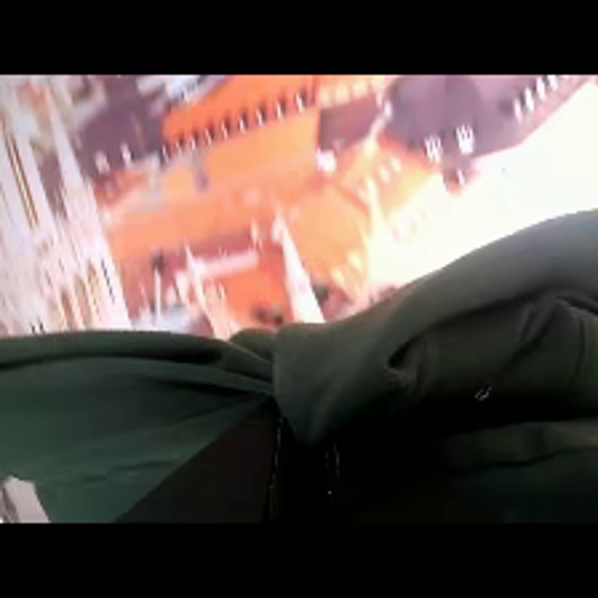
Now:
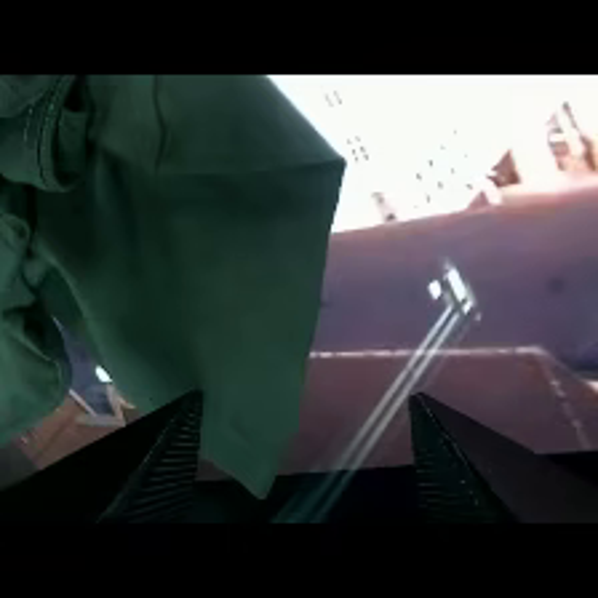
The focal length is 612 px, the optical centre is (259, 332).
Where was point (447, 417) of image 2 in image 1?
on the gripper
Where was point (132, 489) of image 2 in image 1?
on the gripper
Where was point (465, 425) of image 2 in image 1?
on the gripper
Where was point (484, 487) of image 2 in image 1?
on the gripper
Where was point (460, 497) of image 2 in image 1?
on the gripper
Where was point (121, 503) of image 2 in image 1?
on the gripper
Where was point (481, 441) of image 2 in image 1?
on the gripper
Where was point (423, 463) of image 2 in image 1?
on the gripper
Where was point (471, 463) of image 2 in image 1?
on the gripper
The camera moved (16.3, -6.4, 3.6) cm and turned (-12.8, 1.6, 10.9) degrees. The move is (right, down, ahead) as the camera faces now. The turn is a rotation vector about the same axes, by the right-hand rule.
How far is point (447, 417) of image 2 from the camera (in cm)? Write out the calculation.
Match in image 1: it moves with the camera, so can't triangulate
Depth: about 14.4 cm
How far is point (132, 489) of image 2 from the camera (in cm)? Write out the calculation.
Match in image 1: it moves with the camera, so can't triangulate
Depth: about 11.4 cm
